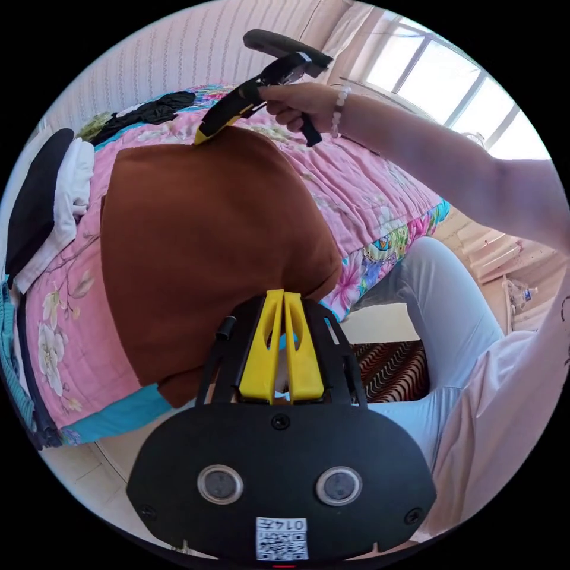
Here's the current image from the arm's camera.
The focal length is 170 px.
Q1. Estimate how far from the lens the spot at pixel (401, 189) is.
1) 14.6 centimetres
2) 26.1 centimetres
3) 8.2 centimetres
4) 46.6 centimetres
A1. 4

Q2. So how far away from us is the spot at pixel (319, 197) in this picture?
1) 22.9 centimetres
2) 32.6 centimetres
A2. 2

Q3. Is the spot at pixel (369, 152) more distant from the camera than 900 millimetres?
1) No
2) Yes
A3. 1

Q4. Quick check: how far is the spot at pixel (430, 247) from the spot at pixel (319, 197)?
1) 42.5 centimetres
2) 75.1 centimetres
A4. 1

